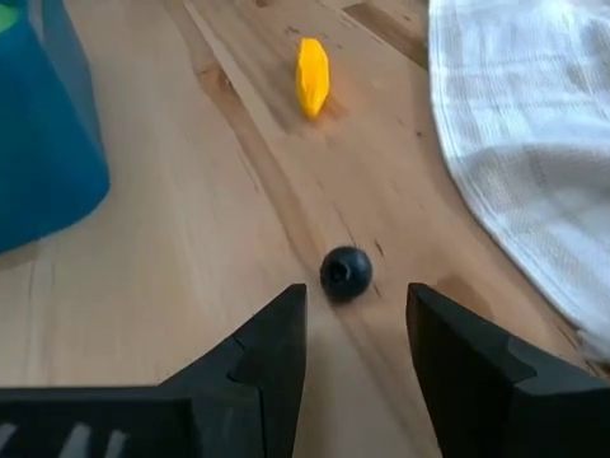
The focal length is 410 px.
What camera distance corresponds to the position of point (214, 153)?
18.1 centimetres

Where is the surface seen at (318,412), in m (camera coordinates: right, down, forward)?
(0.003, 0.045, 0.101)

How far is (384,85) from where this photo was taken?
0.654 feet

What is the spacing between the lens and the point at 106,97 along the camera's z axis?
23.3cm

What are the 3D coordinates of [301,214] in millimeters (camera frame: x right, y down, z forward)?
(-1, -5, 148)

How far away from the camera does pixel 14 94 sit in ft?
0.400

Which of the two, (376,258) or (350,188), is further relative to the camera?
(350,188)

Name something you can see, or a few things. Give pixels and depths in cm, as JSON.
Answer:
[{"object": "white plaid cloth", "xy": [595, 152], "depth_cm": 12.8}]

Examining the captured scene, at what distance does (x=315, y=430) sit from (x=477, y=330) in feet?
0.158

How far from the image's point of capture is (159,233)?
153 millimetres

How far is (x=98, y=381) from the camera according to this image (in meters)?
0.116

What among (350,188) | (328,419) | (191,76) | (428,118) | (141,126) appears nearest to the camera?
(328,419)

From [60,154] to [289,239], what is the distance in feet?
0.271

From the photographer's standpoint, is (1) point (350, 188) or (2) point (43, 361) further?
(1) point (350, 188)

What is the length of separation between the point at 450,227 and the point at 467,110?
66 mm

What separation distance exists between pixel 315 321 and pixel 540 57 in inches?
6.60

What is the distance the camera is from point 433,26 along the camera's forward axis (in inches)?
8.92

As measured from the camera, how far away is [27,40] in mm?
119
